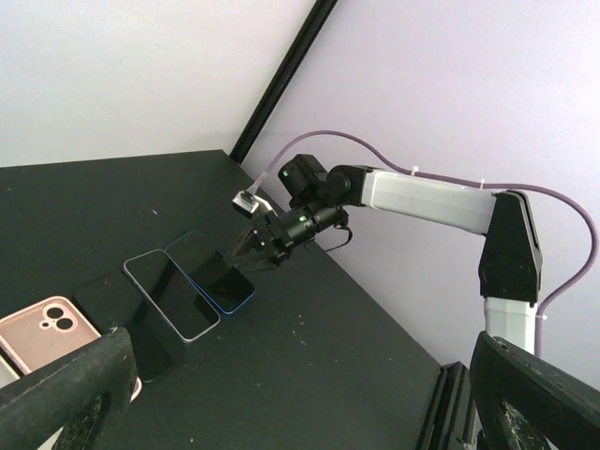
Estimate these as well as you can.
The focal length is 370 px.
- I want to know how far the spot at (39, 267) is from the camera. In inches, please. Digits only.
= 17.5
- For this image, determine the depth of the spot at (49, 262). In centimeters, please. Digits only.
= 45.7
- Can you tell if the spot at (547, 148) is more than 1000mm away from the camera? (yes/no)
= no
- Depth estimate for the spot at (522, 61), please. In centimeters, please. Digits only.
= 62.8
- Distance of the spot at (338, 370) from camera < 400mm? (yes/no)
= no
